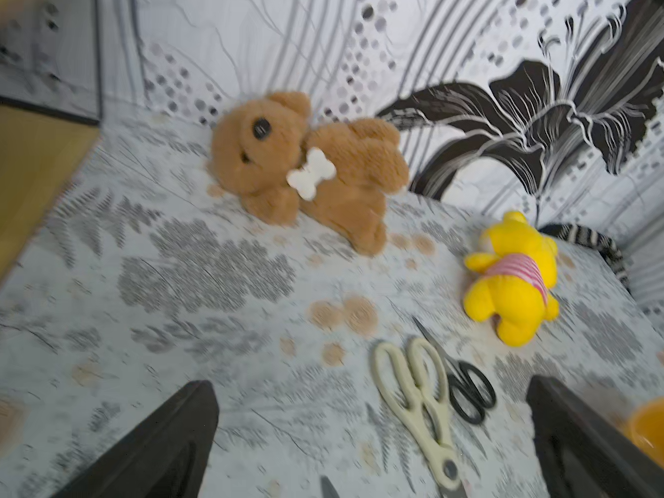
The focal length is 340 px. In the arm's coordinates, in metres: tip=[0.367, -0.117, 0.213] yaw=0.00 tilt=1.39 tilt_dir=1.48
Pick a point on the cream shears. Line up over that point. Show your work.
Cream shears: pixel (419, 399)
Where the gripper would land: below the picture
Gap right in the picture ~ 0.153 m
Gap up in the picture ~ 0.099 m
Picture right, in the arm's axes = (cos(yaw), sin(yaw)) = (cos(0.00), sin(0.00)) = (1.000, 0.000)
Picture up, in the arm's axes = (-sin(yaw), cos(yaw)) = (0.000, 1.000)
Move = gap right * picture right + gap up * picture up = 0.153 * (1.000, 0.000) + 0.099 * (0.000, 1.000) = (0.153, 0.099) m
Goal = tip + move = (0.367, -0.117) + (0.153, 0.099) = (0.520, -0.018) m
Distance to move = sqrt(0.153**2 + 0.099**2) = 0.182 m
Already lined up (within 0.02 m)? 0.182 >= 0.02, so no
